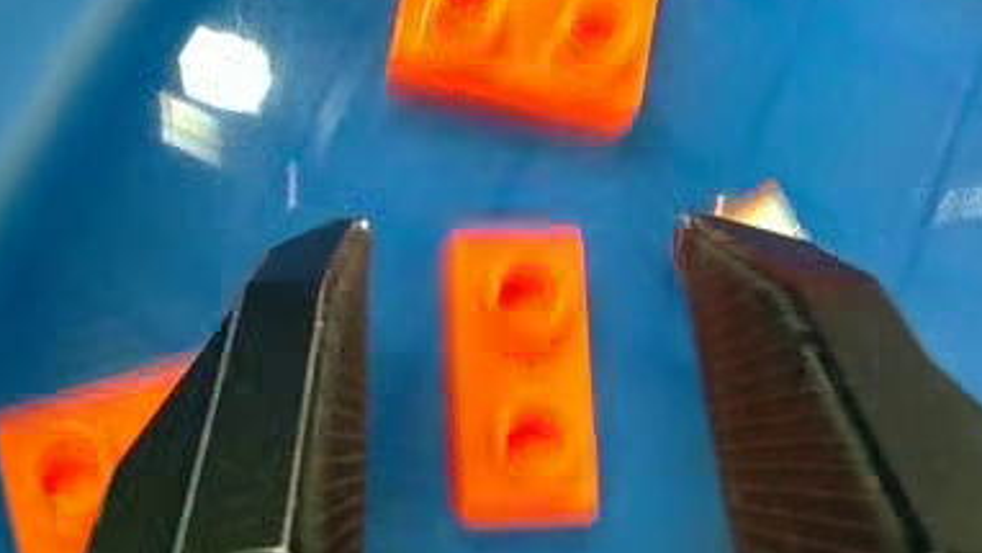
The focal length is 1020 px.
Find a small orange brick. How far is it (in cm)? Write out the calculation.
Pixel: (520, 376)
Edge pixels: (513, 226), (527, 524)
Size in pixels = √((527 − 513)² + (524 − 226)²) = 298 px
True size ≈ 3.4 cm
Distance from the camera = focal length × true size ÷ size in pixels = 1020 × 3.4 ÷ 298 = 11.6 cm
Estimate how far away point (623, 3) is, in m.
0.127
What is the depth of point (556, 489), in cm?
11.3
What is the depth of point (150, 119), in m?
0.127
